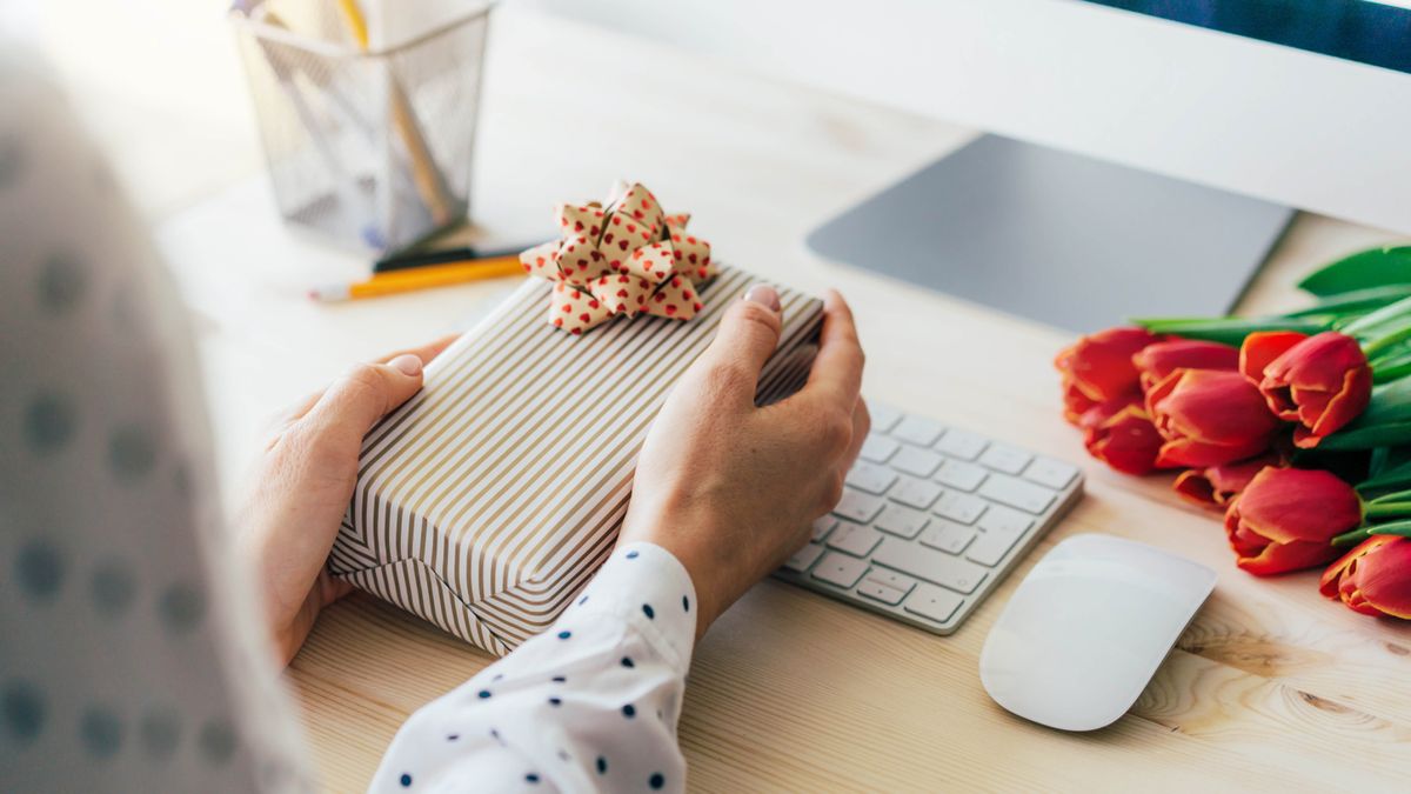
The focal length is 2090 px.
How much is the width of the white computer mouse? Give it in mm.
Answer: around 63 mm
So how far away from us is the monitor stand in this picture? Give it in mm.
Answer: around 1091 mm
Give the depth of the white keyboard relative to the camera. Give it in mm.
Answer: around 873 mm
